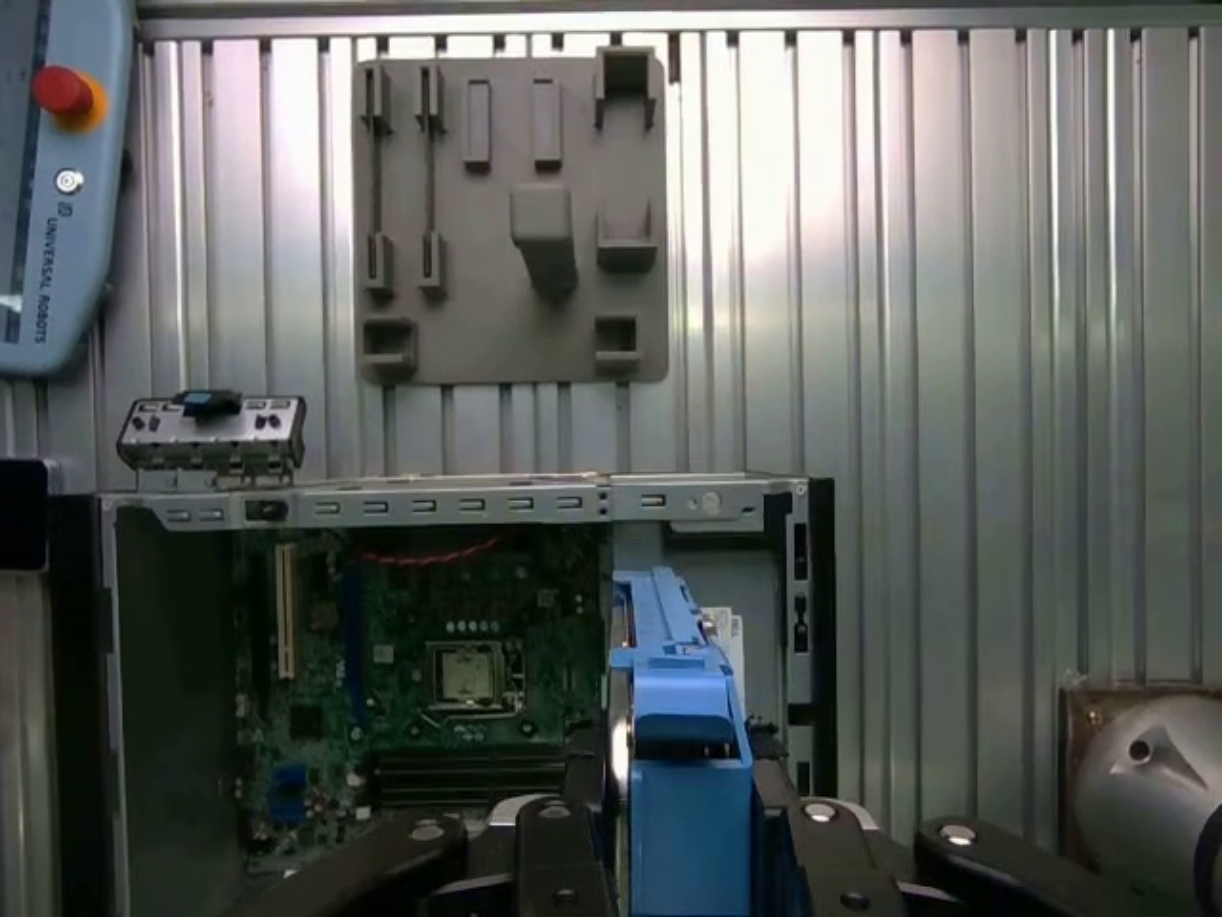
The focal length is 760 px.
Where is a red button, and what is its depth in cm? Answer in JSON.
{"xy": [58, 86], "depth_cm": 45.4}
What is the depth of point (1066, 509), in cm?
52.0
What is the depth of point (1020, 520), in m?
0.519
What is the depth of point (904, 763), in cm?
52.0
